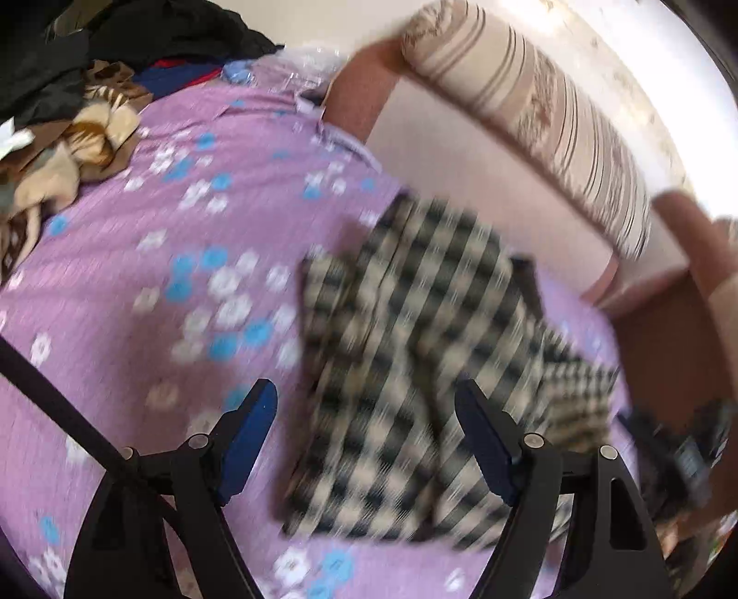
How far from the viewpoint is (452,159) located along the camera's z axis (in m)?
0.427

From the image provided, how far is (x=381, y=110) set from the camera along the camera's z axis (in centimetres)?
38.8

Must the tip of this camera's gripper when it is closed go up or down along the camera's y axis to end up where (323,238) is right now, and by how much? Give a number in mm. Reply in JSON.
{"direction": "up", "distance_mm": 107}

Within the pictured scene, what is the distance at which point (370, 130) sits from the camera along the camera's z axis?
0.412 metres

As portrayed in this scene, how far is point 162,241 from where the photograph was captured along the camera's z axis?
0.200 metres

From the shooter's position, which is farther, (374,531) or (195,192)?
(195,192)

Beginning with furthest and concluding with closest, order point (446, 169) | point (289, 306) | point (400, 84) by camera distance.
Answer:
point (446, 169) > point (400, 84) > point (289, 306)

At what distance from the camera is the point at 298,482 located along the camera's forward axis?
152mm

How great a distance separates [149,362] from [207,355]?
4.6 centimetres

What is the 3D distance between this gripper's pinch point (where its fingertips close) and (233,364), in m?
0.111

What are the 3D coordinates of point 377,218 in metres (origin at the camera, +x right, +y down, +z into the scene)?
(0.015, -0.115, 0.351)

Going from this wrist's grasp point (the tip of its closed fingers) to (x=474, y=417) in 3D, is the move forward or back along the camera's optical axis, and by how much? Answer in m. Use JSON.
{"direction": "back", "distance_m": 0.041}

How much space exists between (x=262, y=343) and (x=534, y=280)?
1.270ft

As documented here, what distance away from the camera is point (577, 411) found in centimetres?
31.6

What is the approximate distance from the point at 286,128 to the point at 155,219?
249 millimetres

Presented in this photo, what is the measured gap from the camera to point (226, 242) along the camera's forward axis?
0.232 m

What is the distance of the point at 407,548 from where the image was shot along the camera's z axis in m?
0.162

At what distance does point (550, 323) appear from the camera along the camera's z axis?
42.4 cm

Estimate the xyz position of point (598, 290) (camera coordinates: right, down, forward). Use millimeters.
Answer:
(630, -49, 584)

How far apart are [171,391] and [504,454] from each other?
195mm

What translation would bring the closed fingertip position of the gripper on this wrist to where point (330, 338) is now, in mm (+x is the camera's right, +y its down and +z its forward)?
(-27, -12, 78)

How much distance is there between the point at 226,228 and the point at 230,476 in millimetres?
234

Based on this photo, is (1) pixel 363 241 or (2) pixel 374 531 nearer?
(2) pixel 374 531

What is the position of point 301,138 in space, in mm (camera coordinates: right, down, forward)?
(-99, -261, 373)

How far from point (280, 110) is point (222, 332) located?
0.361m

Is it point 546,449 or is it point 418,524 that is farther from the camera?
point 418,524

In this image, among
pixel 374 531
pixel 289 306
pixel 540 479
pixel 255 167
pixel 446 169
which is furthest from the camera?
pixel 446 169
